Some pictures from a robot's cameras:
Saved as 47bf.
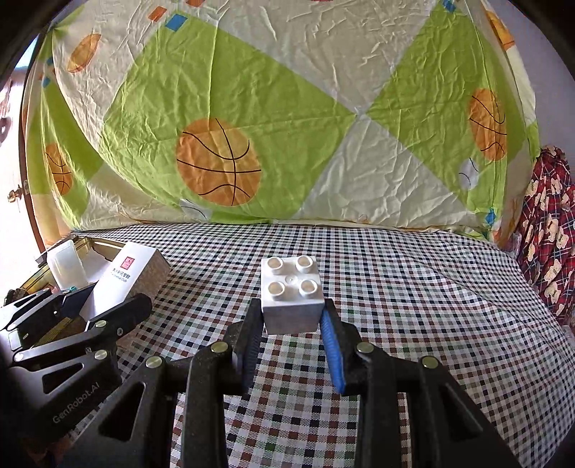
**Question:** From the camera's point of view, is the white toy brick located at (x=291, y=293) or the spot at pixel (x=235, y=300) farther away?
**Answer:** The spot at pixel (x=235, y=300)

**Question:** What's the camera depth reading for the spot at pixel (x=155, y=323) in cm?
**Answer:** 19.8 centimeters

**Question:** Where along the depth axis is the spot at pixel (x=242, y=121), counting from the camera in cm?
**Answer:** 30.5 centimeters

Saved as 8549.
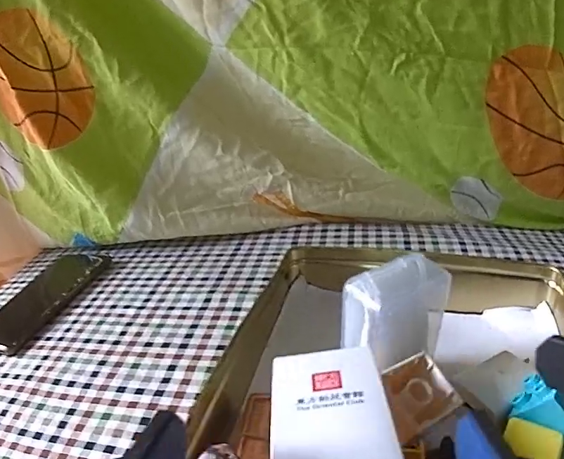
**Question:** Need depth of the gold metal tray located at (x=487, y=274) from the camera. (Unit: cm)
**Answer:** 26.1 centimeters

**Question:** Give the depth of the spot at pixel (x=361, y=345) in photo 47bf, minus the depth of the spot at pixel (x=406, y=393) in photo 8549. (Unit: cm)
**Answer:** -8.4 centimeters

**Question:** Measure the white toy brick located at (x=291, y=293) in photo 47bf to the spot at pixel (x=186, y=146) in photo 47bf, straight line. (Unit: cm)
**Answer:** 34.3 centimeters

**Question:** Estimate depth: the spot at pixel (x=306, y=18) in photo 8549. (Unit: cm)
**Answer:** 34.6 centimeters

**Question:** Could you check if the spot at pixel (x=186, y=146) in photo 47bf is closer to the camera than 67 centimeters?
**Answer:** Yes

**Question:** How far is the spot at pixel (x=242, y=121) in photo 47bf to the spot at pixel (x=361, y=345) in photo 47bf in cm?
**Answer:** 34.5 centimeters

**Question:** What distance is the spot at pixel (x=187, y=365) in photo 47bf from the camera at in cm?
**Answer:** 7.0 centimeters

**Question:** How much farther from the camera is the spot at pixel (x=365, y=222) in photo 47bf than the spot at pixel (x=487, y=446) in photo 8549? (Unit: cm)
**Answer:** 30.6 centimeters

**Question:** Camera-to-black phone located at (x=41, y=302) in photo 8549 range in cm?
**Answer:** 34.8 centimeters

